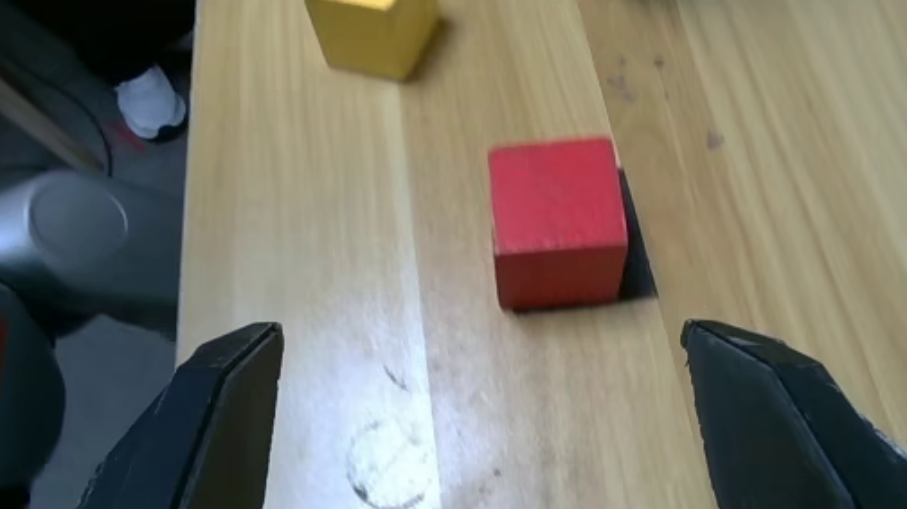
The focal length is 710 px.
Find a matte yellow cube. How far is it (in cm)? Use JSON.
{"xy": [373, 0], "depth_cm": 27.0}
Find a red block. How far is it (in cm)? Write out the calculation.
Location: (556, 202)
Endpoints: (553, 143), (565, 304)
Size in pixels = sqrt((565 - 553)^2 + (304 - 143)^2) = 161 px
True size ≈ 5.3 cm
Depth = focal length * true size / size in pixels = 710 * 5.3 / 161 = 23.4 cm
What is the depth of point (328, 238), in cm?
27.2
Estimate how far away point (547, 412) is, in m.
0.229
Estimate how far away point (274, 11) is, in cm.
33.1
